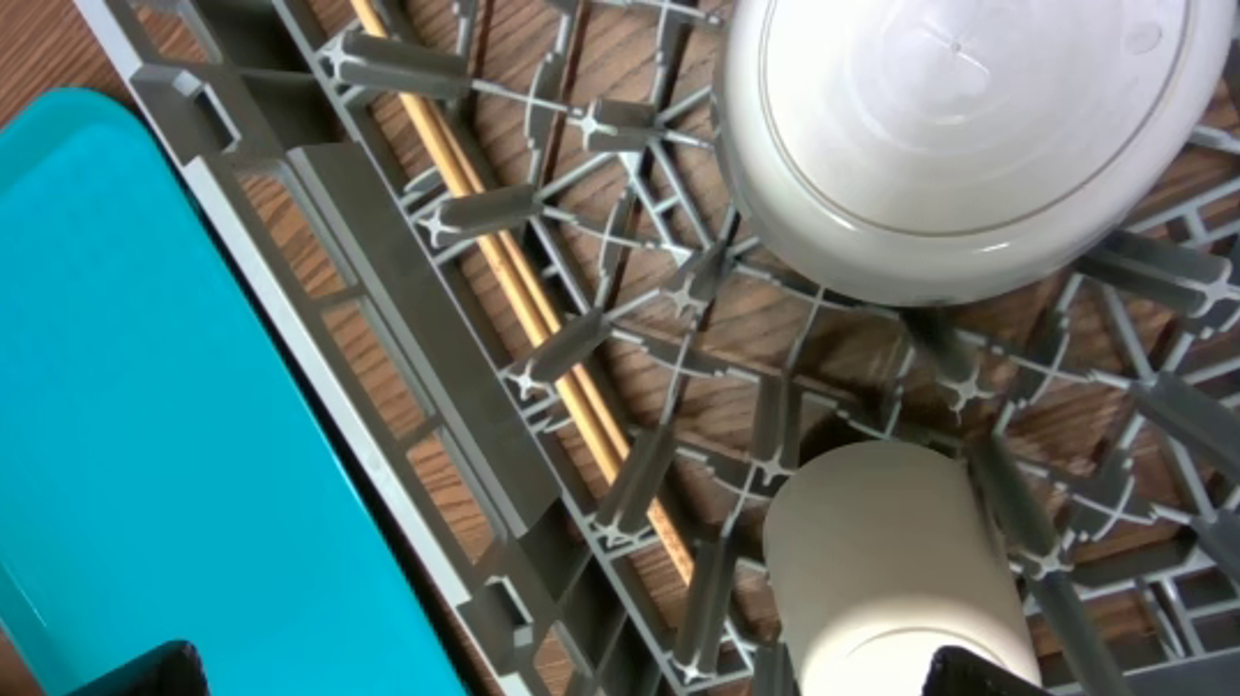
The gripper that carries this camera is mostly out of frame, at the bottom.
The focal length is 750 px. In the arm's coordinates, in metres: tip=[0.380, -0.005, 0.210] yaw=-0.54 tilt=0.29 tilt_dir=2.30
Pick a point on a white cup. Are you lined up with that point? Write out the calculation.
White cup: pixel (893, 579)
Spot straight below the gripper: (716, 326)
Error right in the picture: about 0.056 m
Error up in the picture: about -0.037 m
Picture right, in the arm's axes = (cos(yaw), sin(yaw)) = (cos(-0.54), sin(-0.54)) = (0.858, -0.514)
Picture up, in the arm's axes = (-sin(yaw), cos(yaw)) = (0.514, 0.858)
Move = error right * picture right + error up * picture up = 0.056 * (0.858, -0.514) + (-0.037) * (0.514, 0.858) = (0.029, -0.061) m
Goal = tip + move = (0.380, -0.005) + (0.029, -0.061) = (0.409, -0.066) m
Distance to move = sqrt(0.029^2 + (-0.061)^2) = 0.068 m
Lined up (within 0.02 m)? 0.068 >= 0.02, so no
